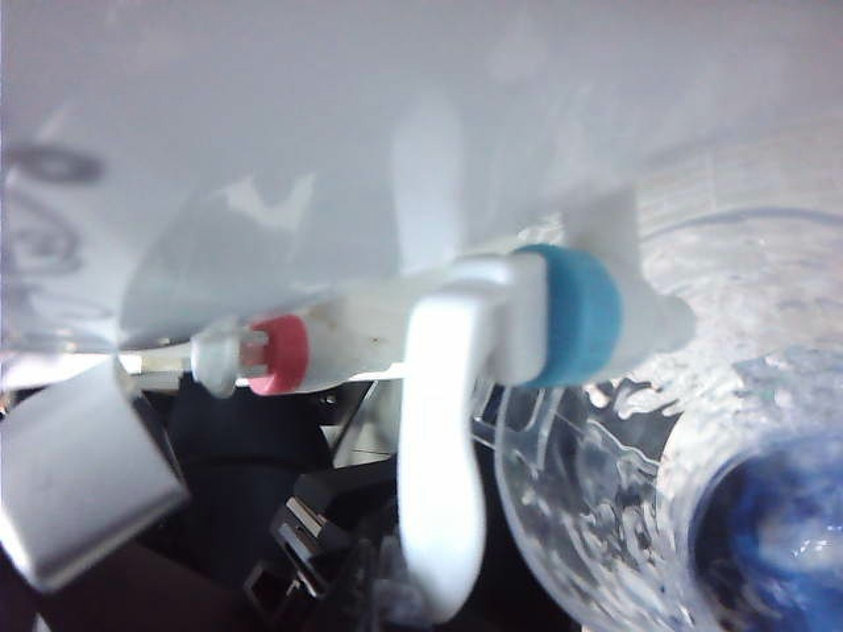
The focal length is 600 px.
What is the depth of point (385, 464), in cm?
16.9
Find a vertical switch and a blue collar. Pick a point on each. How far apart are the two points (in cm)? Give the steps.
Vertical switch: pixel (443, 462), depth ≈ 8.4 cm
Blue collar: pixel (571, 316), depth ≈ 9.5 cm
Difference across the image ≈ 2.9 cm
Depth difference = 9.5 - 8.4 = 1.1 cm
Total distance = √(difference across the image² + depth difference²) = √(2.9² + 1.1²) = 3.1 cm
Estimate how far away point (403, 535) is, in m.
0.088
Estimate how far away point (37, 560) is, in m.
0.084
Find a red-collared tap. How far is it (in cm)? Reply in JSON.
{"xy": [279, 354], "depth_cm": 17.9}
